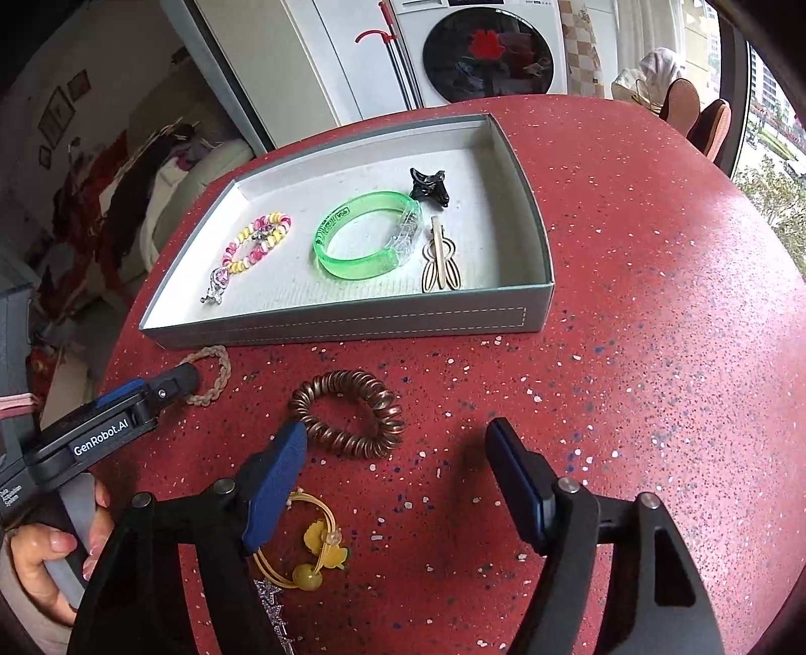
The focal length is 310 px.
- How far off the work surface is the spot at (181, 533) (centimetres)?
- It's 7.8 cm up.
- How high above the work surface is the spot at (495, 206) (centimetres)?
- Its height is 0.0 cm.
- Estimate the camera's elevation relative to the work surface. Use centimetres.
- It's 13.4 cm up.
